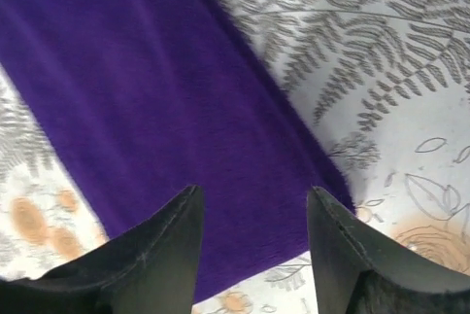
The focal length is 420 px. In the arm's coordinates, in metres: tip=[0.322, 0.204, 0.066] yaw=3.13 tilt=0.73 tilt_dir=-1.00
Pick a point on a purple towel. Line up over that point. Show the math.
Purple towel: pixel (165, 114)
Where the gripper would land: (309, 149)
Offset right in the picture: about -0.080 m
Offset up in the picture: about 0.010 m
Picture right, in the arm's axes = (cos(yaw), sin(yaw)) = (cos(3.13), sin(3.13)) = (-1.000, 0.012)
Picture up, in the arm's axes = (-sin(yaw), cos(yaw)) = (-0.012, -1.000)
Move = offset right * picture right + offset up * picture up = -0.080 * (-1.000, 0.012) + 0.010 * (-0.012, -1.000) = (0.080, -0.011) m
Goal = tip + move = (0.322, 0.204) + (0.080, -0.011) = (0.402, 0.193) m
Length of the move = sqrt(0.080^2 + (-0.011)^2) = 0.081 m
Already lined up (within 0.02 m)? 0.081 >= 0.02, so no
